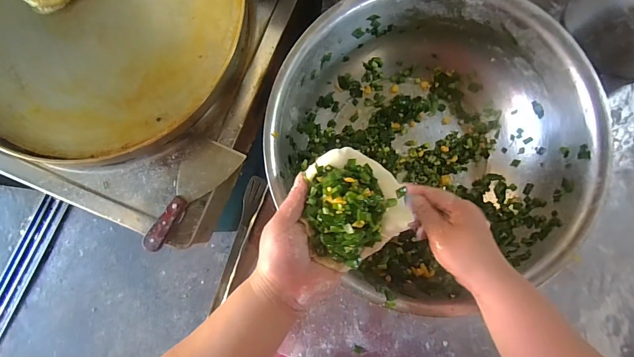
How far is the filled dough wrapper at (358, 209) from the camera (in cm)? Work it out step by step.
Edges: (345, 146), (345, 270)
True size ≈ 11.6 cm
Apparent size = 270 − 146 = 124 px
Focal length ≈ 360 px
Distance = focal length × true size ÷ apparent size = 360 × 11.6 ÷ 124 = 33.7 cm
